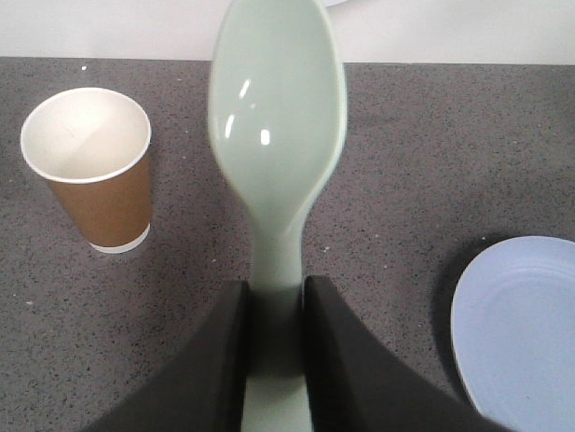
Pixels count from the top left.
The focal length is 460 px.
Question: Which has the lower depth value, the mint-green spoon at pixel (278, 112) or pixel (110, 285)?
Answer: The closer one is the mint-green spoon at pixel (278, 112).

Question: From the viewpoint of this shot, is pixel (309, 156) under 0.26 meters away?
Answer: Yes.

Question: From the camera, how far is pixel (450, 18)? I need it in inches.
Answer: Roughly 22.1 inches.

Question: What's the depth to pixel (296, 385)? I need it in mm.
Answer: 111 millimeters from the camera.

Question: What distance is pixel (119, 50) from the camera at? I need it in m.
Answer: It's about 0.554 meters away.

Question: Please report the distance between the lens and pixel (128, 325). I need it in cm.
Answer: Close to 38.7 centimeters.

